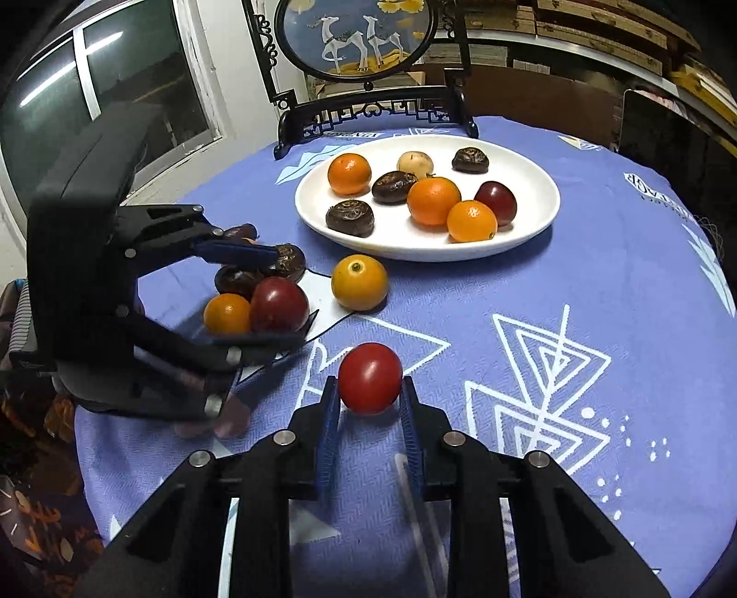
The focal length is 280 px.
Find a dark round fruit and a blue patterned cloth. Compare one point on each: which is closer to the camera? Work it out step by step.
Dark round fruit: pixel (369, 374), depth ≈ 11.0 cm
Blue patterned cloth: pixel (589, 343), depth ≈ 14.0 cm
Depths: 11.0 < 14.0
Answer: dark round fruit
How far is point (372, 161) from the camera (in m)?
0.322
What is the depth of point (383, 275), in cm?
17.3
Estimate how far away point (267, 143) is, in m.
1.264
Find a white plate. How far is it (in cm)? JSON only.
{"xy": [413, 248], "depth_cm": 16.9}
